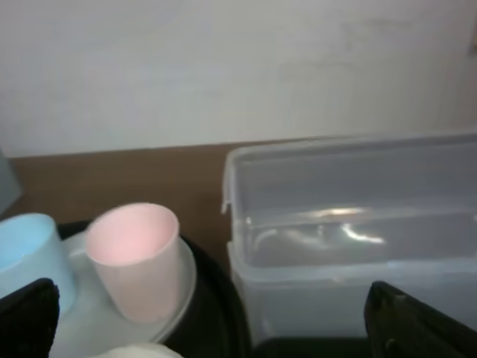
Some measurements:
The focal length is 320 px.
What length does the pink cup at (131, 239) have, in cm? 10.5
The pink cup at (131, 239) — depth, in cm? 30.1
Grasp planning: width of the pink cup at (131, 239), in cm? 6.8
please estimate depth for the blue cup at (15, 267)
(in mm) 244
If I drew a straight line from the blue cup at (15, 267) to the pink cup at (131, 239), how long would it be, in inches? 3.7
